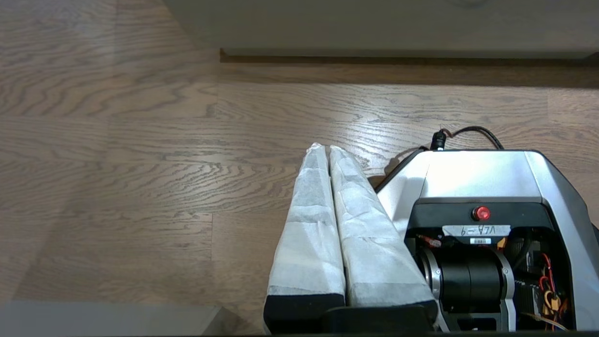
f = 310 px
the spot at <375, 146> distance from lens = 33.5 inches
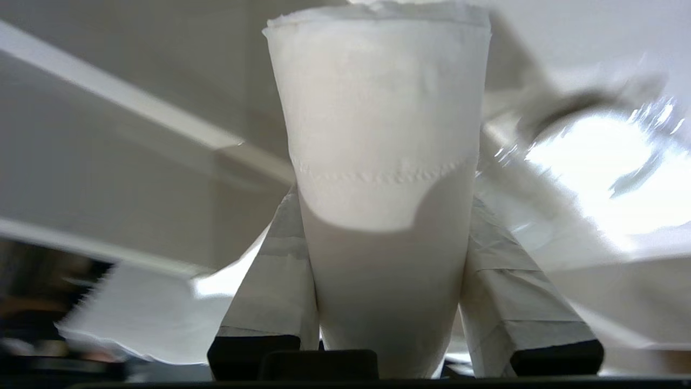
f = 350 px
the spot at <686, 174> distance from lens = 13.9 inches
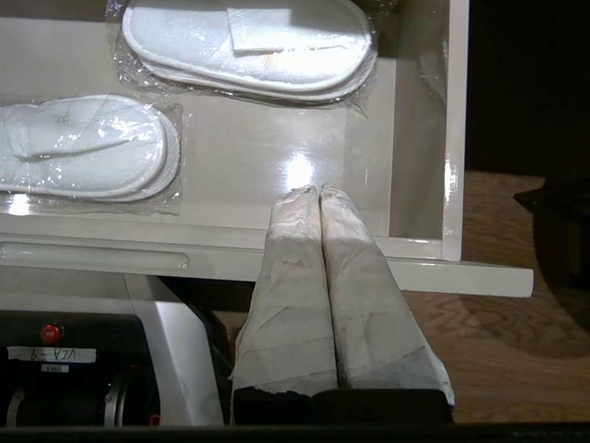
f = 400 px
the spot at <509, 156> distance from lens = 34.0 inches
